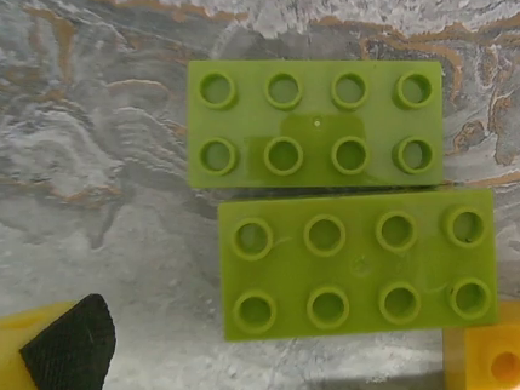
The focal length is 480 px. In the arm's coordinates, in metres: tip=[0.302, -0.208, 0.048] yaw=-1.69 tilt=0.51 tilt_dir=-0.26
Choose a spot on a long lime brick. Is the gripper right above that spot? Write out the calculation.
Long lime brick: at (273, 124)
Spot straight below the gripper: (334, 311)
Gap right in the image: about -0.013 m
Gap up in the image: about 0.043 m
Image right, in the arm's axes = (cos(yaw), sin(yaw)) = (cos(-1.69), sin(-1.69)) = (-0.119, -0.993)
Image up, in the arm's axes = (-sin(yaw), cos(yaw)) = (0.993, -0.119)
Move = gap right * image right + gap up * image up = -0.013 * (-0.119, -0.993) + 0.043 * (0.993, -0.119) = (0.044, 0.008) m
New position = tip + move = (0.302, -0.208) + (0.044, 0.008) = (0.346, -0.200) m
Length of the move = sqrt(0.044^2 + 0.008^2) = 0.045 m
Lined up (within 0.02 m)? 0.045 >= 0.02, so no
